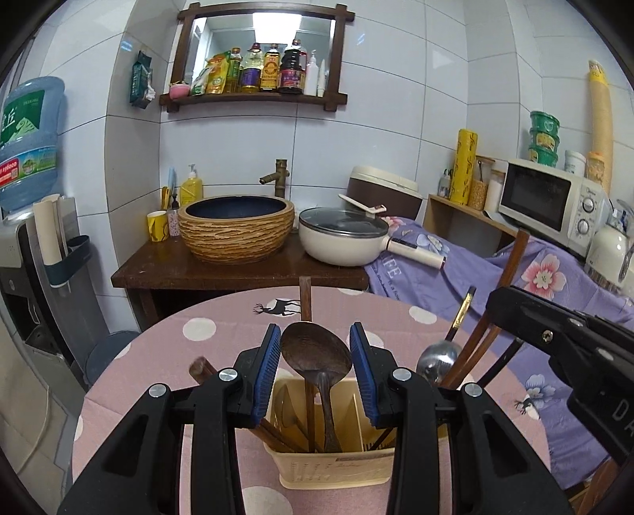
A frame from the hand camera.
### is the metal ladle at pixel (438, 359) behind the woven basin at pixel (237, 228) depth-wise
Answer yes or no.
No.

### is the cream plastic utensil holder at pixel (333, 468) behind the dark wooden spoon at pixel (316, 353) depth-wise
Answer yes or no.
Yes.

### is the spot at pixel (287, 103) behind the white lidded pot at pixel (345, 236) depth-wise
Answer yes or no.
Yes.

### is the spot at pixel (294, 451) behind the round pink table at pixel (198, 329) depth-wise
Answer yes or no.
No.

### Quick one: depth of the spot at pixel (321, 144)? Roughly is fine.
About 93 centimetres.

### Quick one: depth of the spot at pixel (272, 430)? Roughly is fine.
About 13 centimetres.

